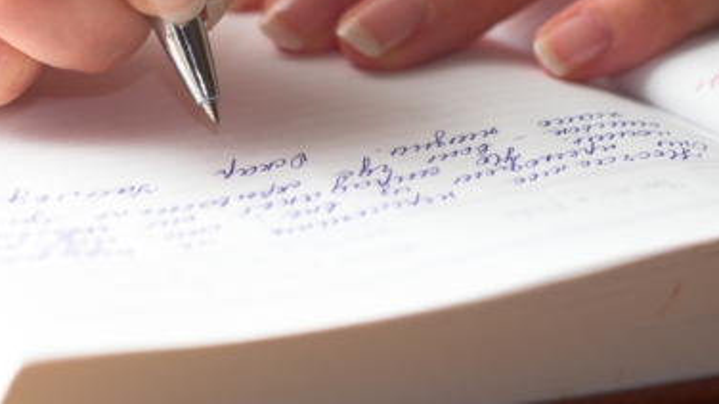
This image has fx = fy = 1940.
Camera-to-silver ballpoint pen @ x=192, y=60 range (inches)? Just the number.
12.7
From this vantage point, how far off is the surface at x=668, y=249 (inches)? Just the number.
10.8
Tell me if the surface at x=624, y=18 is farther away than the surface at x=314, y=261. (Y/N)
Y
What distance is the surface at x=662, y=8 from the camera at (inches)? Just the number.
15.0
